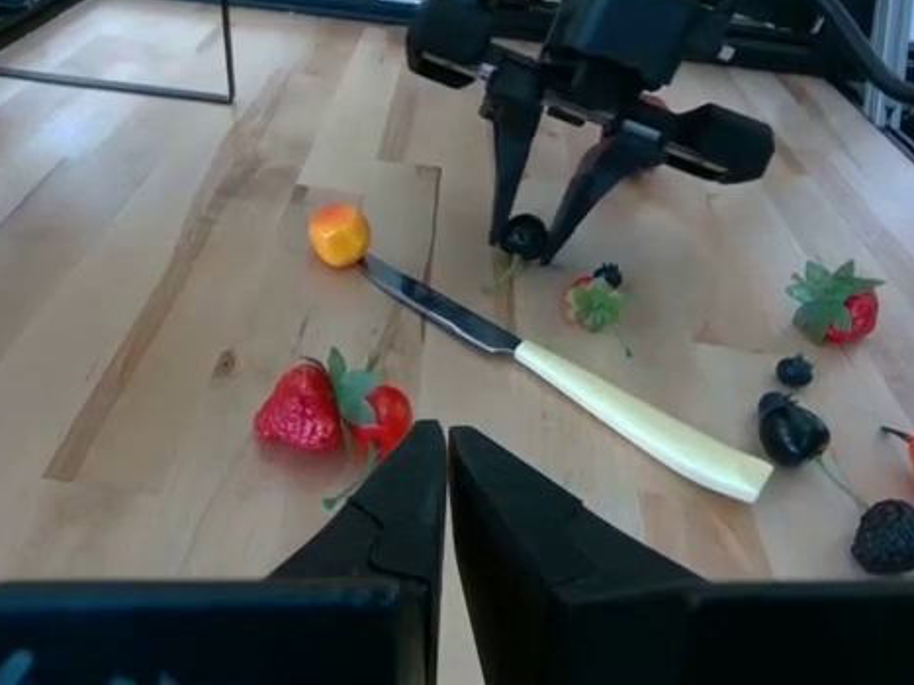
[request] What's the vertical misalignment between the gripper heading and the pale-handled knife at (732, 472), seen in the wrist cam in m?
[reply] down 0.072
[request] For alignment with the strawberry at (838, 312), would you move the gripper left or right?
[reply] right
[request] How far should you strafe to line up with the pale-handled knife at (732, 472) in m?
[reply] right 0.118
[request] How far off is the strawberry at (838, 312) from whoever took this picture in m?
[reply] 0.306
